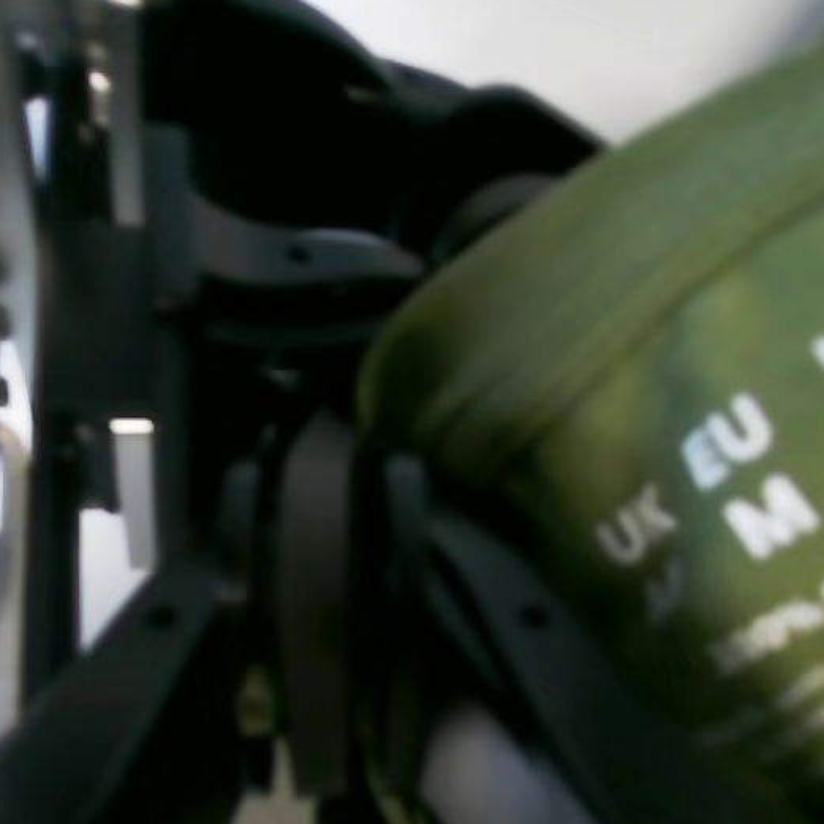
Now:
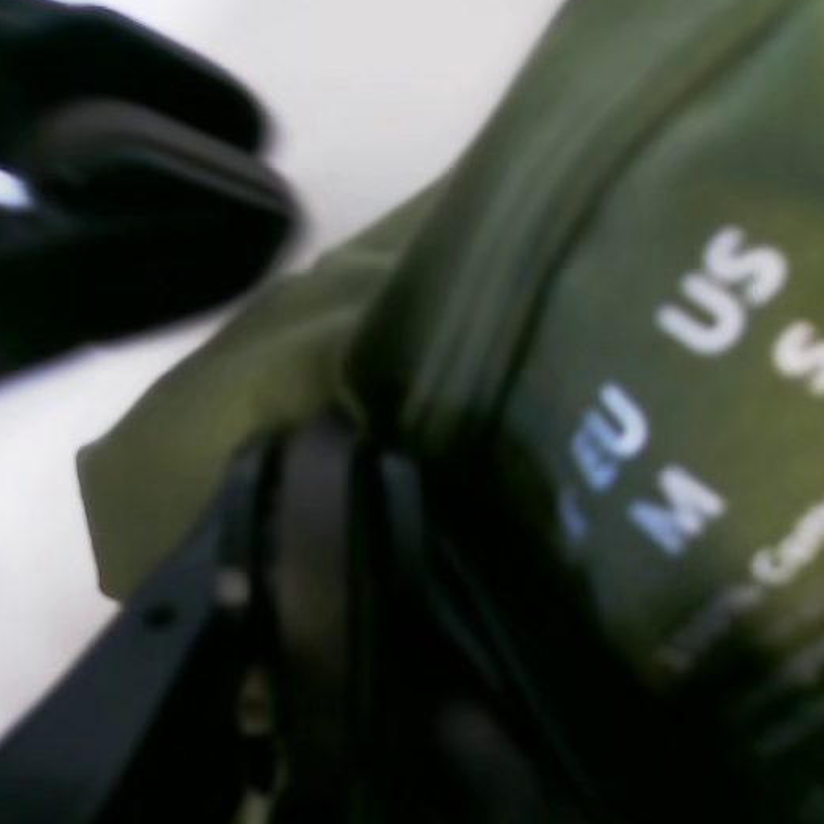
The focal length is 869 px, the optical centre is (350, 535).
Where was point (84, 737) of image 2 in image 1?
on the gripper
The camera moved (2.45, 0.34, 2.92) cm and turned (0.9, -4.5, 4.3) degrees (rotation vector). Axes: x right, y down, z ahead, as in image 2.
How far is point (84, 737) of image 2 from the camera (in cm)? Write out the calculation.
Same point in image 1: it moves with the camera, so can't triangulate
Estimated depth ≈ 6.7 cm
